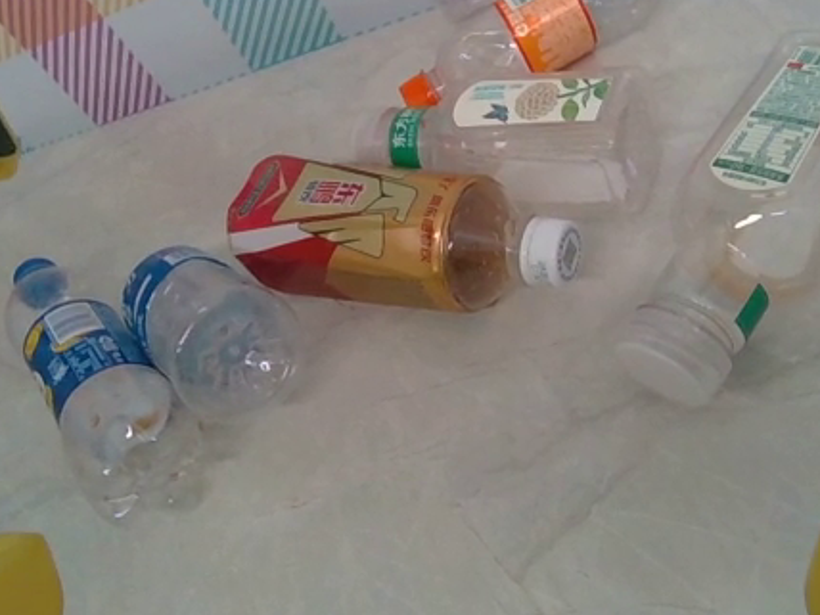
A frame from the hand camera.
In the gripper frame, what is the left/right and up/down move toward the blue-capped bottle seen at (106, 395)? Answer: The gripper should go 153mm left and 136mm down.
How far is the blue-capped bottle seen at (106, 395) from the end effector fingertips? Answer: Around 310mm to the blue-capped bottle seen at (106, 395).
